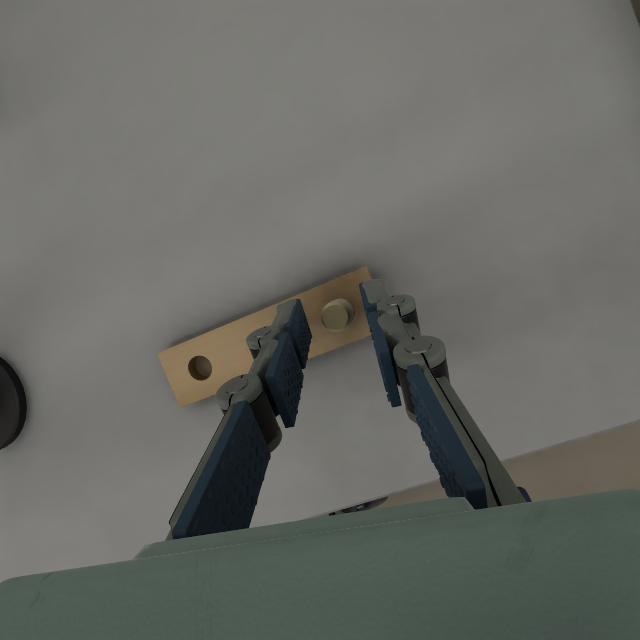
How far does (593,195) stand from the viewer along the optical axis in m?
0.20

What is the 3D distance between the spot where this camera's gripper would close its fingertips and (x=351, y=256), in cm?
7.0

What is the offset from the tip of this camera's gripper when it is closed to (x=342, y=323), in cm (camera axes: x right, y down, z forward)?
(0.5, -0.2, 1.1)

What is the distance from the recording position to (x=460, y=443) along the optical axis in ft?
0.24

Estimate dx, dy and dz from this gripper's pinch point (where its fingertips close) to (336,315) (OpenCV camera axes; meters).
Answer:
(0.001, -0.006, 0.011)

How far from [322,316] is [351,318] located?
1.6cm

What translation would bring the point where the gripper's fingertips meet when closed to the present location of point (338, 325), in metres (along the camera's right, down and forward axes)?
(0.002, -0.001, 0.011)

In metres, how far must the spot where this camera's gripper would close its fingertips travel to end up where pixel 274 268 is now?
0.08

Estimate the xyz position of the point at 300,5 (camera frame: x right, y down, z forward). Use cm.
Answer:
(-1.2, -19.0, 21.1)

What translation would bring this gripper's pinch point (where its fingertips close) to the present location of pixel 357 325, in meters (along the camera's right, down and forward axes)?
(0.016, 0.000, 0.042)

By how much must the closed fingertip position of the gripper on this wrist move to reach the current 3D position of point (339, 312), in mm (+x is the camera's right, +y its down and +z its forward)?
(3, -8, 11)

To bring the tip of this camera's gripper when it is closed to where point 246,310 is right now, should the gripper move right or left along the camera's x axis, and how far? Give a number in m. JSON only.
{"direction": "left", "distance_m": 0.057}

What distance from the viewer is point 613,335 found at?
0.20m

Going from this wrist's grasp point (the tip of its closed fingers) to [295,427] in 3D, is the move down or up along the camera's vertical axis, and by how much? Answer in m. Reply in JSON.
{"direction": "down", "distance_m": 0.070}

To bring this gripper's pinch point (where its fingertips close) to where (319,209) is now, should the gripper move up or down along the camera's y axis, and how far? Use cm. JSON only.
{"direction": "up", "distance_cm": 7.4}

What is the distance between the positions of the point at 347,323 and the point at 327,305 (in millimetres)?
14

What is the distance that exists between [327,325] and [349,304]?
0.083ft

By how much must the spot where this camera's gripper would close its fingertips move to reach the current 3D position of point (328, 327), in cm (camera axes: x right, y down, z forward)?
(-0.3, 0.0, 1.2)

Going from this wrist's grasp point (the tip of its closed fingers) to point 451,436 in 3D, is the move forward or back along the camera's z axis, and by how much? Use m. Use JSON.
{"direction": "back", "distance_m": 0.095}

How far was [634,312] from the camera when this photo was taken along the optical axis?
20.3 centimetres
